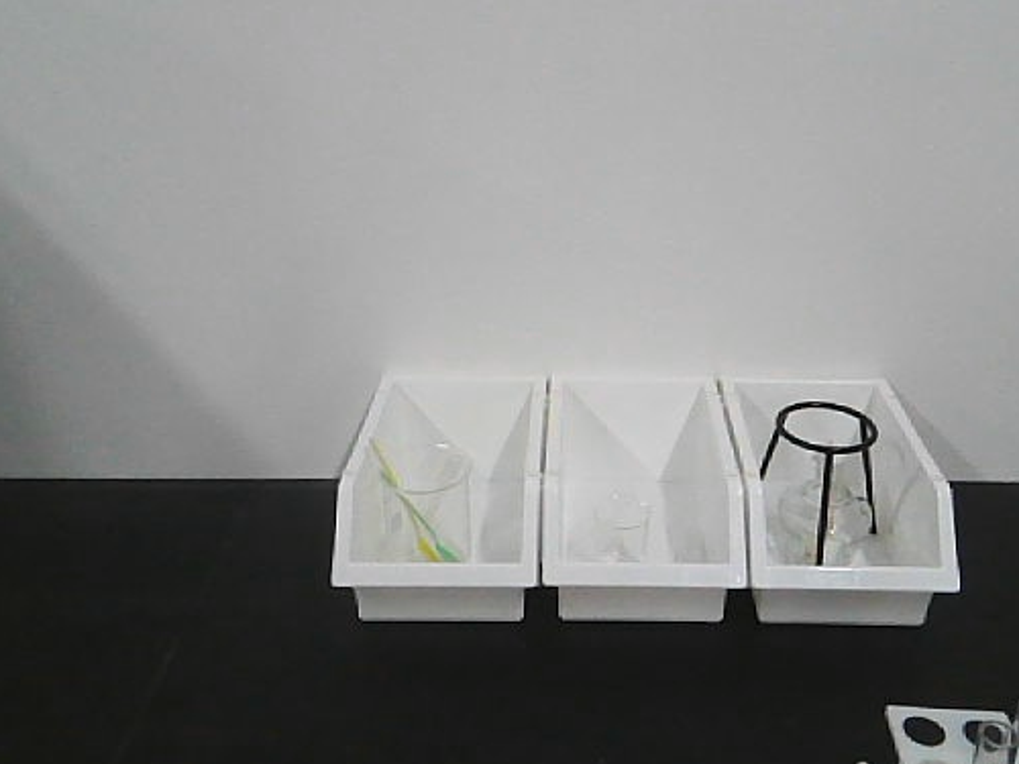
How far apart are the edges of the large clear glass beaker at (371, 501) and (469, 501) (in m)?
0.11
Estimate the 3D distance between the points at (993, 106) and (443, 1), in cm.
46.5
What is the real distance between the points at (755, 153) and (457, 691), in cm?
49.6
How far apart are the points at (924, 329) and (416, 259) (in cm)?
46.6
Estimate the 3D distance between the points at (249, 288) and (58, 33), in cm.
25.3
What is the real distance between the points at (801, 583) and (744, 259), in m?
0.29
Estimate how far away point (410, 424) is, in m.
0.95
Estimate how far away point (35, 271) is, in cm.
90.0
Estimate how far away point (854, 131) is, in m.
0.85
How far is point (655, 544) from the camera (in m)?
0.88
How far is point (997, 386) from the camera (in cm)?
94.5
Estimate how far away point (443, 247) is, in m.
0.89
